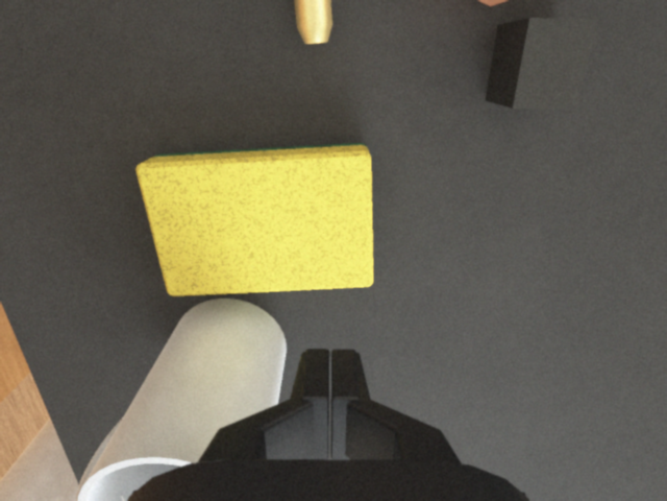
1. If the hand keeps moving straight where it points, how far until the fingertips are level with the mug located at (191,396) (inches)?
1.3
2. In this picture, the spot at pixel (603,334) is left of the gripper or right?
right
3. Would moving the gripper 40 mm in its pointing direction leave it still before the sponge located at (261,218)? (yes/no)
Yes.
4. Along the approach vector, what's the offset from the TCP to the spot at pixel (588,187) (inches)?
4.5
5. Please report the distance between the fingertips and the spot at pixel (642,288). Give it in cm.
22.6
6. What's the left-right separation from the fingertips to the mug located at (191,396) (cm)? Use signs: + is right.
-6.2
